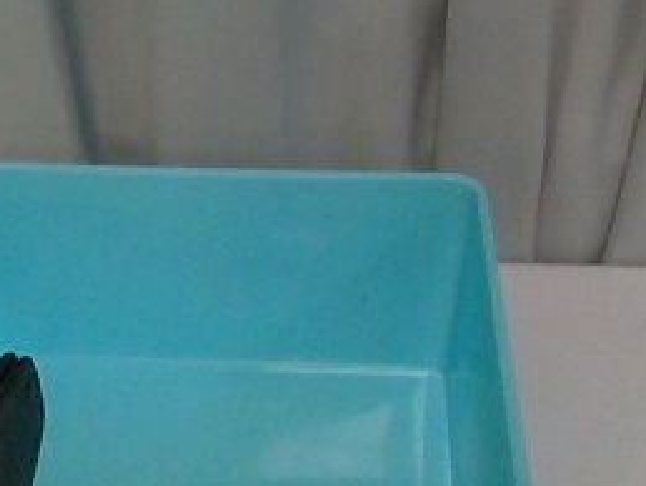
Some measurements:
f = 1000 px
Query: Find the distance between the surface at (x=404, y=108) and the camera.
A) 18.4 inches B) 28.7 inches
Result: A
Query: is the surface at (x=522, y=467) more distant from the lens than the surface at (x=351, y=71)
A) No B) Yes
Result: A
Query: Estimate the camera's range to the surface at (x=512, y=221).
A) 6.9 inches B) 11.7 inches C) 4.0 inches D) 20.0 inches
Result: D
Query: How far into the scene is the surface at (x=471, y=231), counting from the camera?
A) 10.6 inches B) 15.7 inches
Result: B
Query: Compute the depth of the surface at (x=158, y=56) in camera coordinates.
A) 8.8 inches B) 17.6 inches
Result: B
